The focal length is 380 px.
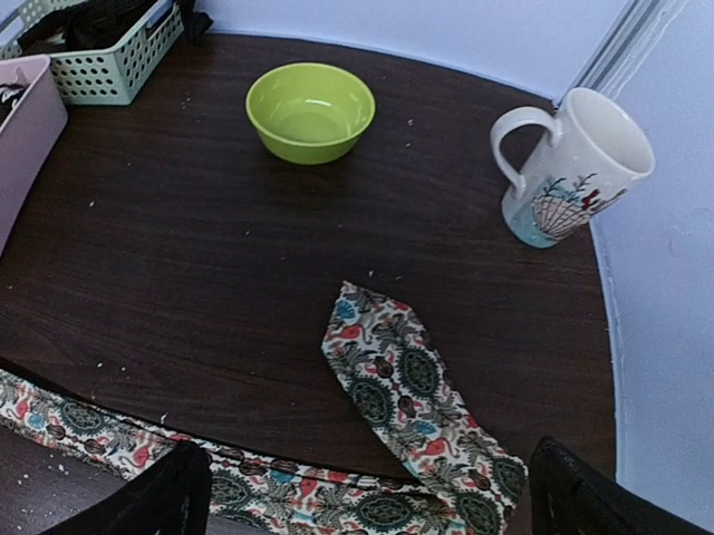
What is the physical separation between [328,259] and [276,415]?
0.421ft

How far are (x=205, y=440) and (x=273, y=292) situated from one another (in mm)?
123

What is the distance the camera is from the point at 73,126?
318 mm

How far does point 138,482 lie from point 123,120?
39.3 centimetres

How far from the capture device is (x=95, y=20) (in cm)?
33.2

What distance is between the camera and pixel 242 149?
33.7 cm

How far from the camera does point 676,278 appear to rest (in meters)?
0.30

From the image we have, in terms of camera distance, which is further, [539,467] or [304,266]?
[304,266]

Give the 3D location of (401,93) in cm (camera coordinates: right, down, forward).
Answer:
(4.5, -20.1, 40.9)

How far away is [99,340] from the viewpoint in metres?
0.24

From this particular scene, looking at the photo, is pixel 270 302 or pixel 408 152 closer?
pixel 270 302

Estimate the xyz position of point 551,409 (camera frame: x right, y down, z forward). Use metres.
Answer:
(0.162, 0.124, 0.280)

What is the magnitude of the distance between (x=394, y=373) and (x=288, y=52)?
389 millimetres

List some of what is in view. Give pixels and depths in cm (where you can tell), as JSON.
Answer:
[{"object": "patterned tie", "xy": [391, 373]}, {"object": "white mug", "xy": [563, 167], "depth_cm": 25.6}, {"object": "green bowl", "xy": [310, 110], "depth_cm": 35.2}, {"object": "green basket", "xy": [99, 68], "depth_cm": 28.2}]

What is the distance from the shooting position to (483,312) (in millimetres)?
308

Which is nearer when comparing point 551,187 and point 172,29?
point 551,187

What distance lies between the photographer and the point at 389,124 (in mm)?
382

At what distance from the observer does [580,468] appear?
6.8 centimetres
